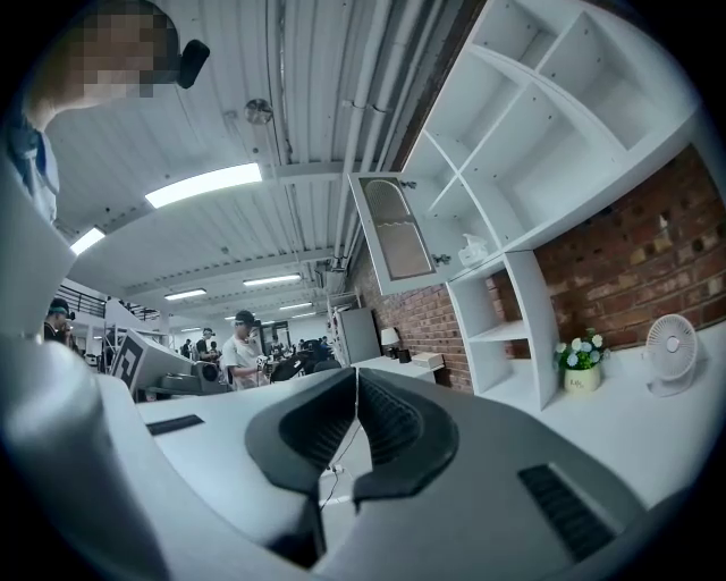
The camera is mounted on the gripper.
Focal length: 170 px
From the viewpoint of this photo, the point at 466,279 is 0.63 metres away.
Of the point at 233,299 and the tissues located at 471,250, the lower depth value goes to the tissues located at 471,250.
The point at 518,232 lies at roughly 0.48 metres from the camera.
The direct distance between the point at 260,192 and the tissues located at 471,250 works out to 2.23 metres.
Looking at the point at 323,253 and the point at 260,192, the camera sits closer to the point at 260,192.
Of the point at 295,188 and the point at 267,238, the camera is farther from the point at 267,238.
